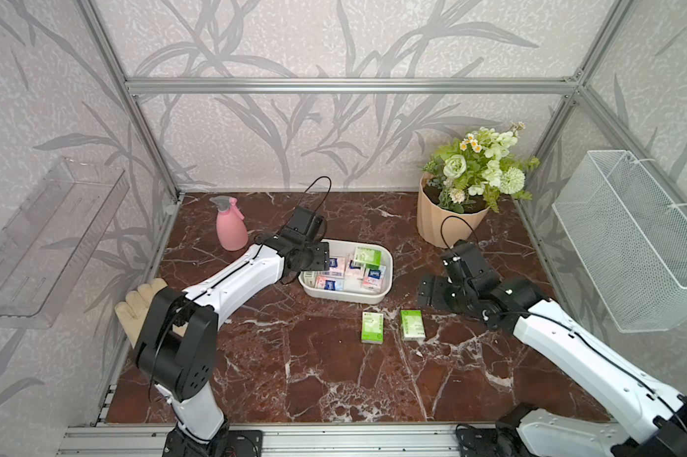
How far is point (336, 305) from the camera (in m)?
0.96
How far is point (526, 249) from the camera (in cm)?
108.2
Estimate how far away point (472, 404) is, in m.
0.81
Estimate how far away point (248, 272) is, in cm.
57.0
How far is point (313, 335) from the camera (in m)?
0.91
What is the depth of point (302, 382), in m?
0.84
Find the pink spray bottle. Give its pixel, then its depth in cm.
(232, 234), 104.7 cm
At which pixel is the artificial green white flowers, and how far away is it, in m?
(465, 168), 0.897 m
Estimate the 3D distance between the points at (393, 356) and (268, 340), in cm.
30.8
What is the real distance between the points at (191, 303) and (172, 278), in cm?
59.0
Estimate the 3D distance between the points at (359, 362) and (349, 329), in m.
0.09
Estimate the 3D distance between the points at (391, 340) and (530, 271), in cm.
46.3
